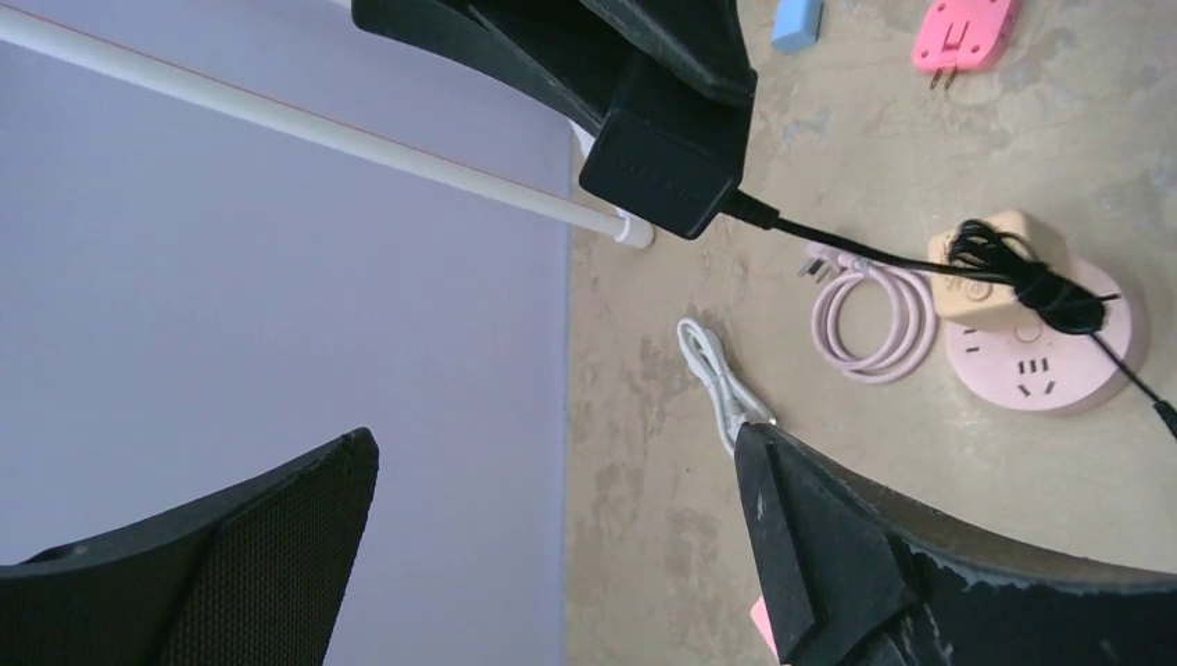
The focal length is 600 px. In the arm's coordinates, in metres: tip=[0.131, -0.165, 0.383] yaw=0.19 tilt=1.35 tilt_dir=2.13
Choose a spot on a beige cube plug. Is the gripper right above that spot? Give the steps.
Beige cube plug: pixel (975, 304)
Where the gripper would land: (1124, 485)
Gap right in the image ≈ -0.023 m
Gap up in the image ≈ 0.100 m
Image right, in the arm's axes = (cos(yaw), sin(yaw)) = (cos(0.19), sin(0.19)) = (0.982, 0.189)
Image up, in the arm's axes = (-sin(yaw), cos(yaw)) = (-0.189, 0.982)
Move = gap right × image right + gap up × image up = -0.023 × (0.982, 0.189) + 0.100 × (-0.189, 0.982) = (-0.041, 0.094) m
Goal = tip + move = (0.131, -0.165) + (-0.041, 0.094) = (0.090, -0.071) m
Length of the move = √((-0.041)² + 0.094²) = 0.103 m
Lined up (within 0.02 m)? 0.103 ≥ 0.02, so no
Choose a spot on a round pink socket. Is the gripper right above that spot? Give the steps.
Round pink socket: pixel (1031, 368)
Where the gripper would land: (1124, 485)
Gap right in the image ≈ -0.022 m
Gap up in the image ≈ 0.070 m
Image right, in the arm's axes = (cos(yaw), sin(yaw)) = (cos(0.19), sin(0.19)) = (0.982, 0.189)
Image up, in the arm's axes = (-sin(yaw), cos(yaw)) = (-0.189, 0.982)
Move = gap right × image right + gap up × image up = -0.022 × (0.982, 0.189) + 0.070 × (-0.189, 0.982) = (-0.035, 0.065) m
Goal = tip + move = (0.131, -0.165) + (-0.035, 0.065) = (0.096, -0.100) m
Length of the move = √((-0.035)² + 0.065²) = 0.074 m
Lined up (within 0.02 m)? 0.074 ≥ 0.02, so no
